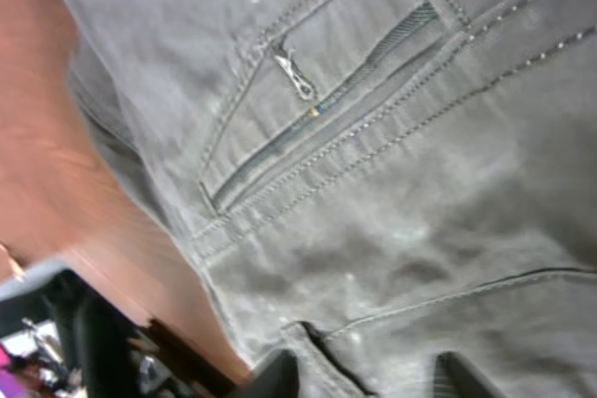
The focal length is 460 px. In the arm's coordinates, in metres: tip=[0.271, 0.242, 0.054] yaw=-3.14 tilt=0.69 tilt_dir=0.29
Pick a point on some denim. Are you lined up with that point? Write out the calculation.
Denim: pixel (526, 202)
Where the gripper would land, going straight down: (482, 246)
Gap right in the image ~ 0.007 m
Gap up in the image ~ 0.015 m
Image right, in the arm's axes = (cos(yaw), sin(yaw)) = (cos(-3.14), sin(-3.14)) = (-1.000, -0.002)
Image up, in the arm's axes = (-sin(yaw), cos(yaw)) = (0.002, -1.000)
Move = gap right * image right + gap up * image up = 0.007 * (-1.000, -0.002) + 0.015 * (0.002, -1.000) = (-0.007, -0.015) m
New position = tip + move = (0.271, 0.242) + (-0.007, -0.015) = (0.264, 0.227) m
Length of the move = sqrt((-0.007)**2 + (-0.015)**2) = 0.017 m
Lined up (within 0.02 m)? 0.017 < 0.02, so yes
